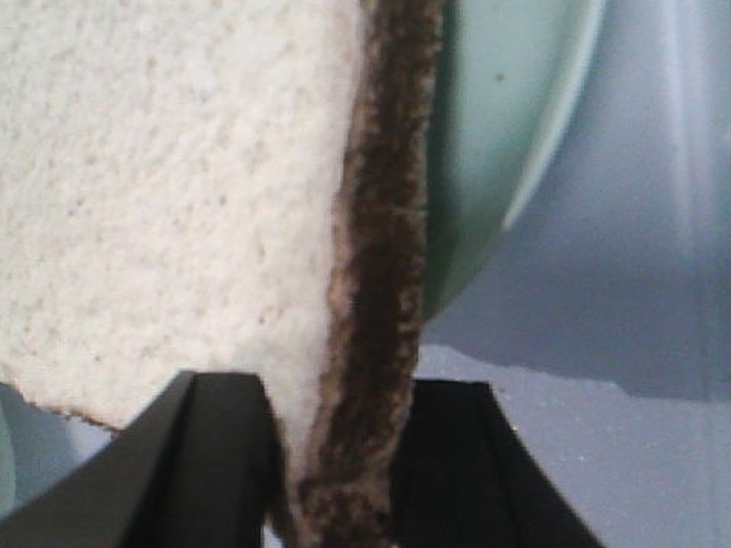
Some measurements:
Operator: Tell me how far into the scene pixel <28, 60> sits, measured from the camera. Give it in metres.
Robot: Estimated at 0.145m.
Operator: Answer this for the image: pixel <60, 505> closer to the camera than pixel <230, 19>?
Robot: yes
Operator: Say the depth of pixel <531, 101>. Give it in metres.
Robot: I'd say 0.124m.
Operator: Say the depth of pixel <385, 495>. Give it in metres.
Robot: Around 0.098m.
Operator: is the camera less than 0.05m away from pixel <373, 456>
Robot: no
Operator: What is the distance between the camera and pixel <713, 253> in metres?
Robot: I'd estimate 0.128m.
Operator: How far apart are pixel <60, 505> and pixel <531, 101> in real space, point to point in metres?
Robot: Around 0.091m.
